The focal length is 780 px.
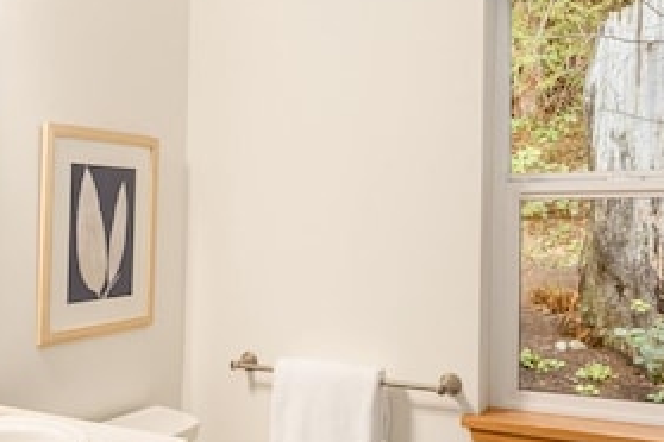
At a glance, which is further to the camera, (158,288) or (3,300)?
(158,288)

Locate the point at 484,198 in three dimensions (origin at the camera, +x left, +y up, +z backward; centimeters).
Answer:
(-39, 6, -208)

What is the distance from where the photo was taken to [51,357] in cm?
192

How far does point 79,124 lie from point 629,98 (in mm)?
1421

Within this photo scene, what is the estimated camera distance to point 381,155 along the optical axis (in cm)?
216

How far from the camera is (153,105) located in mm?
2291

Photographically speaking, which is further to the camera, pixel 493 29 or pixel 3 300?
pixel 493 29

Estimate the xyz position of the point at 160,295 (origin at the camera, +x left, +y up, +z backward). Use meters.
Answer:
(0.53, -0.23, -2.32)

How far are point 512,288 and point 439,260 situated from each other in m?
0.24

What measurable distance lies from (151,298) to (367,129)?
0.80 metres

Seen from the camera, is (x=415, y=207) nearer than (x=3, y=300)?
No

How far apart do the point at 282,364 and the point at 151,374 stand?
0.42 m

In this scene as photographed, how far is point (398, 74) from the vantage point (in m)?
2.15

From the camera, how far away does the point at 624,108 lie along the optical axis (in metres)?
2.09

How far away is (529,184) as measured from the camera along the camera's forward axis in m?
2.16

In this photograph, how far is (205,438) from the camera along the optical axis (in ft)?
7.83

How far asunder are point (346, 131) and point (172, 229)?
0.62 metres

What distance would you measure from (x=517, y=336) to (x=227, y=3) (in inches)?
51.4

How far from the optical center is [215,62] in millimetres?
2411

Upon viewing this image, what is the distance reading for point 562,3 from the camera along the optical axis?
7.08ft

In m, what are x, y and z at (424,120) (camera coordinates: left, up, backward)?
(-0.24, 0.27, -2.12)
